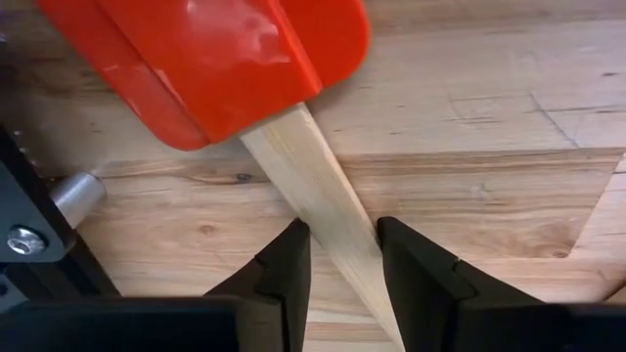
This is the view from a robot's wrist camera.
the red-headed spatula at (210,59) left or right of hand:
left
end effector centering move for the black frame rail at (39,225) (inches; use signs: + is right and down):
-3.2, -0.6
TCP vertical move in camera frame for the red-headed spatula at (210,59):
up
